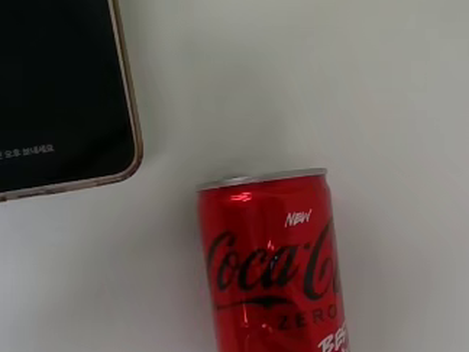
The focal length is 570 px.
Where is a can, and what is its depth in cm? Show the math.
Pixel: (275, 312)
Edge pixels: (215, 321), (343, 304)
Apparent span = √((343 − 215)² + (321 − 304)²) = 129 px
Actual span ≈ 4.9 cm
Distance = focal length × actual span / apparent span = 570 × 4.9 / 129 = 21.7 cm
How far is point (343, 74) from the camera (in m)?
0.263
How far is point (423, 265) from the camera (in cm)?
28.0
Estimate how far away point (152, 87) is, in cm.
23.7
